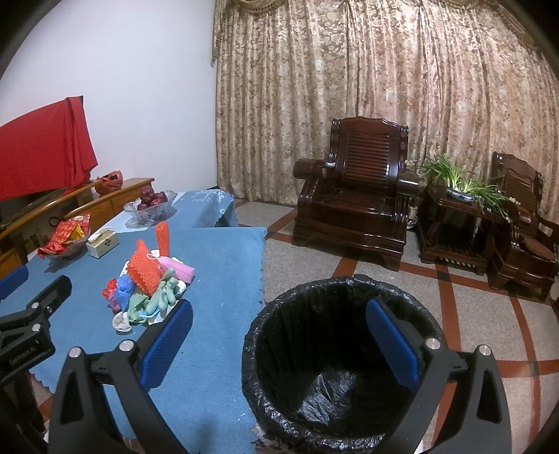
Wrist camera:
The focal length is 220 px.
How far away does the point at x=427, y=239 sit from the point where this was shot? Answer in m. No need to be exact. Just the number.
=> 1.3
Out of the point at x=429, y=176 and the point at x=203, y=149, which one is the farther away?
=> point at x=203, y=149
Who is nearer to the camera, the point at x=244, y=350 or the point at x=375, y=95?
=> point at x=244, y=350
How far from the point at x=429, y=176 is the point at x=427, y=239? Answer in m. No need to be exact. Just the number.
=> 0.6
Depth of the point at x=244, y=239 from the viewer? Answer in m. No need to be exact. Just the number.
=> 0.7
